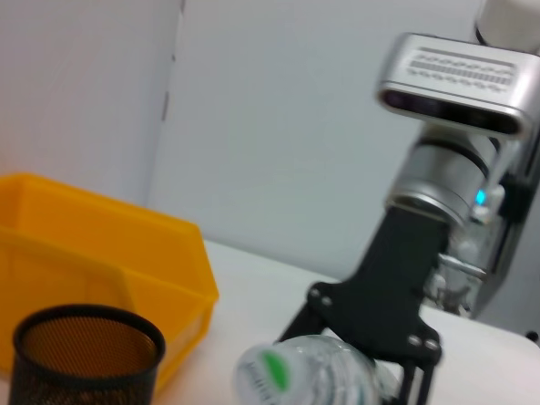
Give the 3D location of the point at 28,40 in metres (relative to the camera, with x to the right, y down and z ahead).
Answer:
(-0.217, -0.146, 0.506)

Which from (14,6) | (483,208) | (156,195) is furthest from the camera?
(483,208)

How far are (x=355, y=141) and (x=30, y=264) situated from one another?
1.661 ft

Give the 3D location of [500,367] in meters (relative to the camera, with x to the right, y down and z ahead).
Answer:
(0.271, 0.194, 0.656)

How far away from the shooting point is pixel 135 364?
34.8cm

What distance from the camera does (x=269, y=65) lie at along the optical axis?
0.793 metres

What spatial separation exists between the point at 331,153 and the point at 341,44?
0.494ft

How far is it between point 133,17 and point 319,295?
47.7 cm

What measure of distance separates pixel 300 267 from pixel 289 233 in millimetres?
54

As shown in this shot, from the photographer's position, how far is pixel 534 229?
1.874 metres

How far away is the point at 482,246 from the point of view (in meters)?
1.867

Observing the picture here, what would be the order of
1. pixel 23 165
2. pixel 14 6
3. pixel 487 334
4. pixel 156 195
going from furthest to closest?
pixel 156 195 → pixel 487 334 → pixel 23 165 → pixel 14 6

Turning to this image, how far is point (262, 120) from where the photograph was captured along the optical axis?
2.661 ft

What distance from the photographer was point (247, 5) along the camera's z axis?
0.782m

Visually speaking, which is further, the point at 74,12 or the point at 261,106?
the point at 261,106

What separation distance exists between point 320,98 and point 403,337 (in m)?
0.516

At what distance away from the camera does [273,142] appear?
814 mm

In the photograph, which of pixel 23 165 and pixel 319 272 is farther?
pixel 319 272

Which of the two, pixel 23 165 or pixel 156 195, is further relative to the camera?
pixel 156 195

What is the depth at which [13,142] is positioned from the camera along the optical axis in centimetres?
52.5

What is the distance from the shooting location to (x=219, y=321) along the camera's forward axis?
0.599m

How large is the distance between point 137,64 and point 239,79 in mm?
150

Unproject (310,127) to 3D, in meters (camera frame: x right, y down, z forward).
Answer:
(0.059, -0.108, 0.799)
